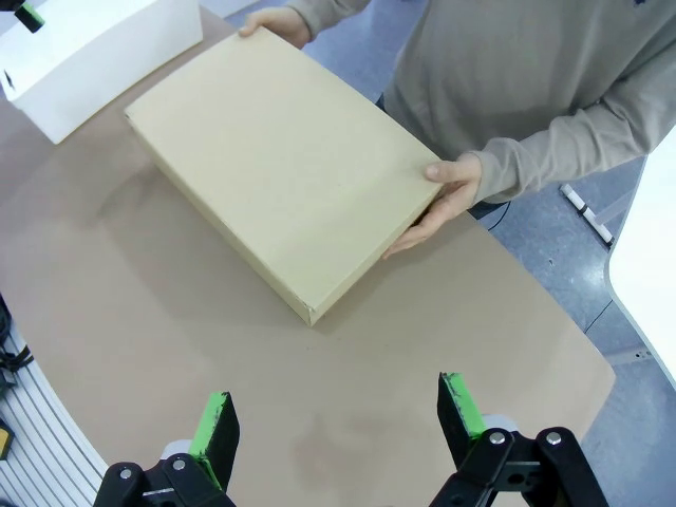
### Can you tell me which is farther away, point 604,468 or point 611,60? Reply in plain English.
Point 604,468.

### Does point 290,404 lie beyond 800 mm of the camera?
no

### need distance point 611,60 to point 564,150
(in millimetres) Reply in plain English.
Estimated: 137 mm.

